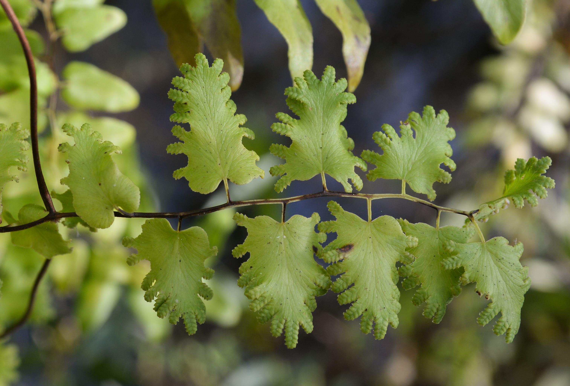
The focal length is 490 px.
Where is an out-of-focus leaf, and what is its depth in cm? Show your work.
Pixel: (97, 89)
Edge pixels: (63, 77), (138, 103)
Size in pixels = √((138 - 63)² + (103 - 77)²) = 79 px
Real size ≈ 2.3 cm
Distance from the camera = focal length · real size / size in pixels = 490 · 2.3 / 79 = 14.3 cm
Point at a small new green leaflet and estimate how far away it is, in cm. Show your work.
Pixel: (210, 129)
Edge pixels: (196, 55), (222, 180)
Size in pixels = √((222 - 196)² + (180 - 55)²) = 128 px
Real size ≈ 2.5 cm
Distance from the camera = focal length · real size / size in pixels = 490 · 2.5 / 128 = 9.6 cm
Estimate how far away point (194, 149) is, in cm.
9.6
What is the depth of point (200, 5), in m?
0.108
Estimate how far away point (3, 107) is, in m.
0.126
